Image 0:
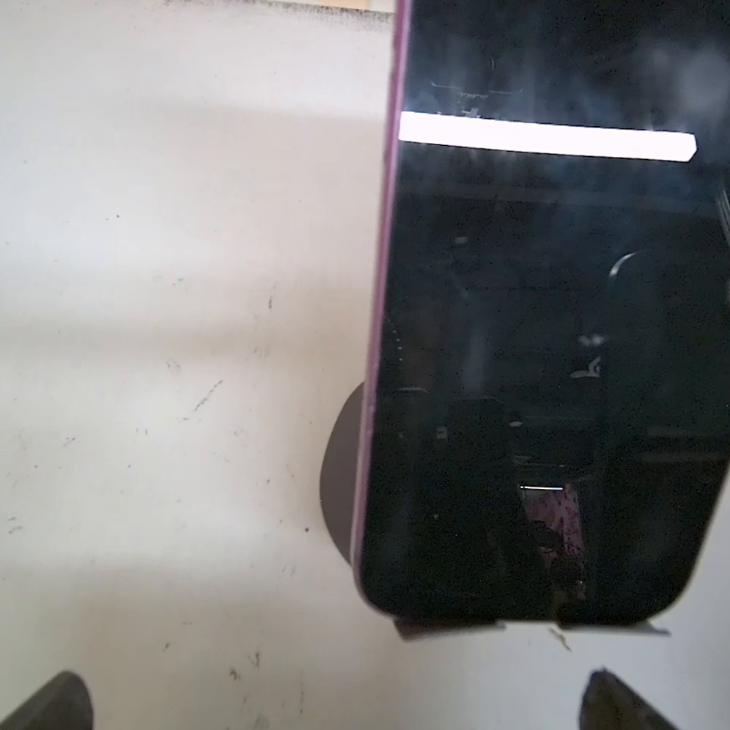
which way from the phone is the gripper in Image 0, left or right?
left
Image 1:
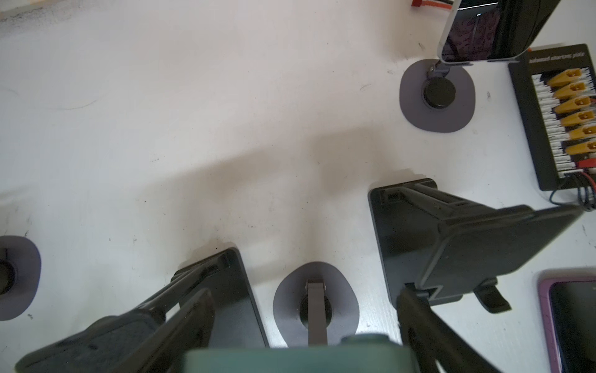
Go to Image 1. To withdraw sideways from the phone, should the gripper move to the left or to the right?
left
